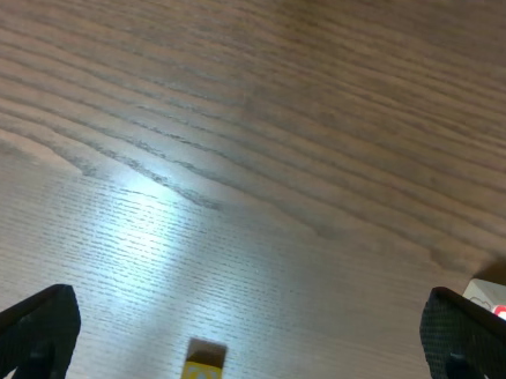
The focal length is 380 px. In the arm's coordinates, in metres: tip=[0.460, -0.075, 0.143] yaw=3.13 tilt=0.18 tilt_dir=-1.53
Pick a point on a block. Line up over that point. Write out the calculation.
Block: pixel (491, 295)
Spot straight below the gripper: (247, 162)
Error right in the picture ≈ 0.161 m
Error up in the picture ≈ -0.081 m
Picture right, in the arm's axes = (cos(yaw), sin(yaw)) = (cos(3.13), sin(3.13)) = (-1.000, 0.012)
Picture up, in the arm's axes = (-sin(yaw), cos(yaw)) = (-0.012, -1.000)
Move = error right × picture right + error up × picture up = 0.161 × (-1.000, 0.012) + (-0.081) × (-0.012, -1.000) = (-0.160, 0.083) m
New position = tip + move = (0.460, -0.075) + (-0.160, 0.083) = (0.300, 0.008) m
Distance to move = √((-0.160)² + 0.083²) = 0.180 m
Lined up already (within 0.02 m)? 0.180 ≥ 0.02, so no
